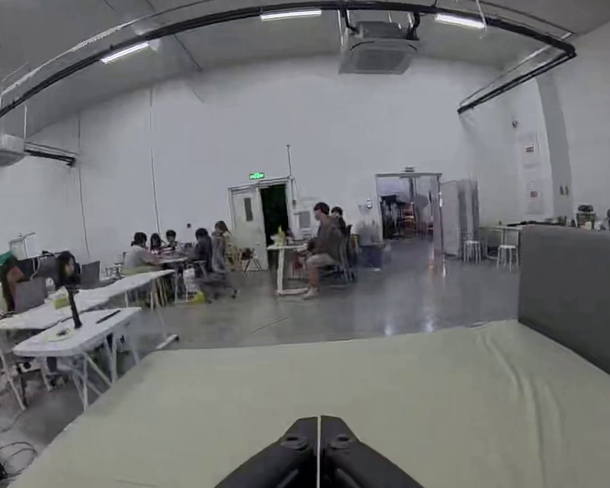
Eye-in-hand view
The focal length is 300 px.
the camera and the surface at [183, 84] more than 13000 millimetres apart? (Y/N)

N

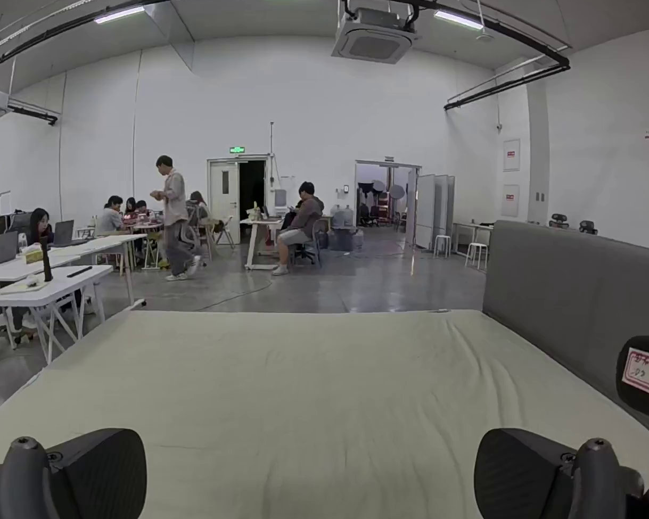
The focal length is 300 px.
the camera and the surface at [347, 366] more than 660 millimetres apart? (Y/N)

Y

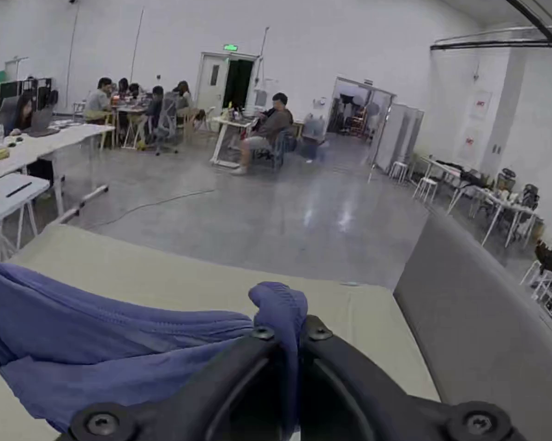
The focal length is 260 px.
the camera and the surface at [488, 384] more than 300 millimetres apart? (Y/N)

Y

